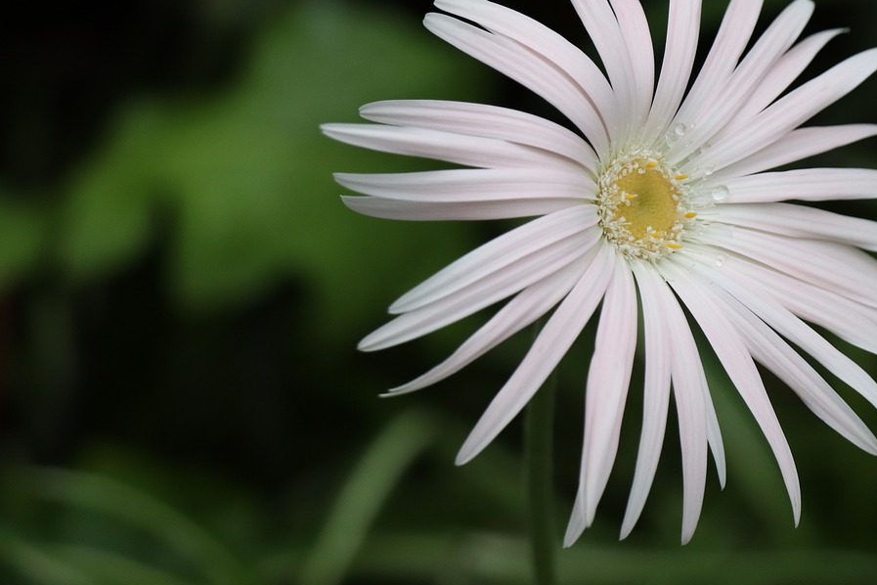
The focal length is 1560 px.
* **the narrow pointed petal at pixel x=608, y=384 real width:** 0.5 cm
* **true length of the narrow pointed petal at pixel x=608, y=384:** 3.0 cm
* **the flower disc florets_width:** 1.5 cm
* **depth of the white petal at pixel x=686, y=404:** 18.0 cm
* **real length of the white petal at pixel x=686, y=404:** 3.0 cm
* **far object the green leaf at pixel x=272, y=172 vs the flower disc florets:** the green leaf
